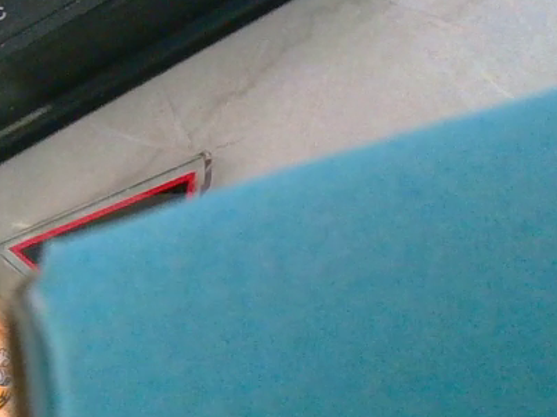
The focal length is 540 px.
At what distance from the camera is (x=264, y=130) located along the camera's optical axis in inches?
6.42

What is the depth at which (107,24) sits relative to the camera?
0.140m

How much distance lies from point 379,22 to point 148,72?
7.1 cm

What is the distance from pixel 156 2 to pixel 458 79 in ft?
0.289

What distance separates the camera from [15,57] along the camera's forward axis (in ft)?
0.427

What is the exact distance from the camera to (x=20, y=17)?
0.424 feet

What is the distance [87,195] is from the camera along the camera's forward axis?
0.529ft

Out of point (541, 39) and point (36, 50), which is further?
point (541, 39)

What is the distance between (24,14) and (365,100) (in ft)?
0.310

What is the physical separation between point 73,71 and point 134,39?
0.76 inches

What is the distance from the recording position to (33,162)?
165 millimetres

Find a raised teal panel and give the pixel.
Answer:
(369, 355)

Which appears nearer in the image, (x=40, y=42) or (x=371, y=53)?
(x=40, y=42)

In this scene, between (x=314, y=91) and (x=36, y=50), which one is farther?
(x=314, y=91)

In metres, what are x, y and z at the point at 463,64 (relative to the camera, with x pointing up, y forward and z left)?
(0.042, 0.164, -0.054)

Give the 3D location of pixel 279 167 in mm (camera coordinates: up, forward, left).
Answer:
(12, 160, 0)

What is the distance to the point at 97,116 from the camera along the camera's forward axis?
167mm

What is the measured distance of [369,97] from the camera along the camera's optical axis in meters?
0.163
